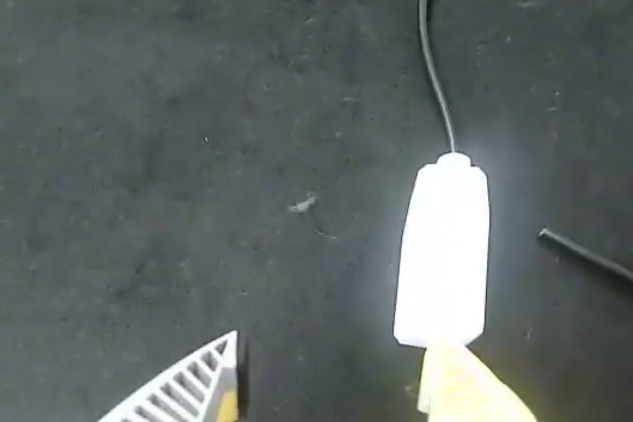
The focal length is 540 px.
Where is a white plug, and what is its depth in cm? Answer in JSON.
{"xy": [444, 255], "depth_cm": 14.2}
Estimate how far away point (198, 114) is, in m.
0.187
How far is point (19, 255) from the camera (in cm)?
18.2
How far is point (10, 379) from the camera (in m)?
0.173
